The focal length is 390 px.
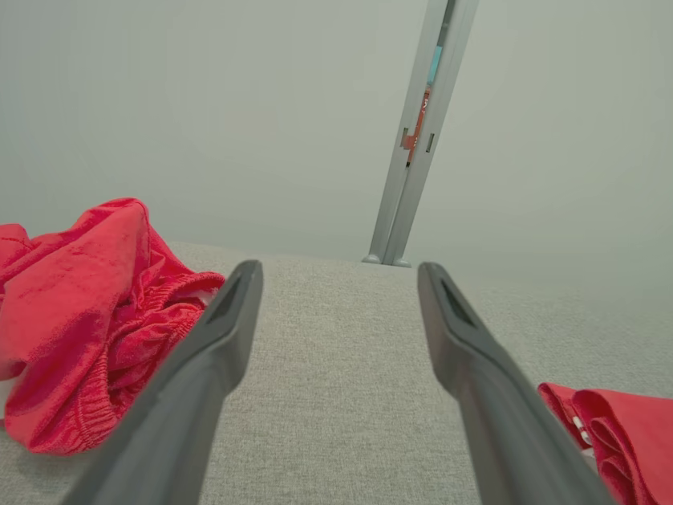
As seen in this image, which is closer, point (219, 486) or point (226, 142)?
point (219, 486)

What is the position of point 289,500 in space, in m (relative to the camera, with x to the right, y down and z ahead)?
(-0.026, 0.135, 0.210)

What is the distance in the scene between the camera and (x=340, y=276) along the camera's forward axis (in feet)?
1.47

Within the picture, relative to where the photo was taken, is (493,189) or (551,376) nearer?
(551,376)

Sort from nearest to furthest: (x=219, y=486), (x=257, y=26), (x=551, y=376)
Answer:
(x=219, y=486) < (x=551, y=376) < (x=257, y=26)

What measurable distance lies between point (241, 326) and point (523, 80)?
0.77 meters

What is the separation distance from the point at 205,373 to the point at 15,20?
78.1 centimetres

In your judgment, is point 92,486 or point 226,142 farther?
point 226,142

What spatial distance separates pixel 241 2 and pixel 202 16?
0.212ft

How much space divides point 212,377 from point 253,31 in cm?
66.7

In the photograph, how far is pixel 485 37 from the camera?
0.66 metres

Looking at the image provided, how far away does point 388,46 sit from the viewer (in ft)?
2.12

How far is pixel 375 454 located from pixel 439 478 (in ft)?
0.13

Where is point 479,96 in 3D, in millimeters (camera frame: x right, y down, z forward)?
(252, -275, 697)

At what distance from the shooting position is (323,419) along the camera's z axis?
0.26 metres

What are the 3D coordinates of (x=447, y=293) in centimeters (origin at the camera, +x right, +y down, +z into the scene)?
(2.6, 1.0, 9.3)

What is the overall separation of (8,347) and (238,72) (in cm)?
57.3

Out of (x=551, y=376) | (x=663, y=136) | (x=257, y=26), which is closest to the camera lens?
(x=551, y=376)

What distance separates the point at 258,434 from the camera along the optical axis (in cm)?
24.1

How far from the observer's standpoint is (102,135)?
0.66 metres

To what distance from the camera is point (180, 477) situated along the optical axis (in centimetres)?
6.2

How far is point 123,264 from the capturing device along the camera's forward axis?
9.29 inches

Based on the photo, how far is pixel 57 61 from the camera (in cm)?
60.2
